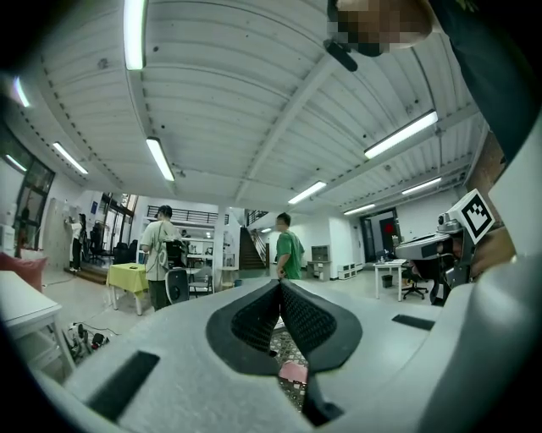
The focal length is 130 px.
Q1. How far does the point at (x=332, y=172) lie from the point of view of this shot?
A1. ~276 centimetres

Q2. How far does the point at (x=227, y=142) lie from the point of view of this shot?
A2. ~186 centimetres

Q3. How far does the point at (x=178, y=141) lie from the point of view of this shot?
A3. ~165 centimetres

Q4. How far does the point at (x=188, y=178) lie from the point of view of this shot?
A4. ~273 centimetres

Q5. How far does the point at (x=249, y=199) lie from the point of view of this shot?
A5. ~415 centimetres

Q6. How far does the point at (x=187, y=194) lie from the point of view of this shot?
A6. ~340 centimetres

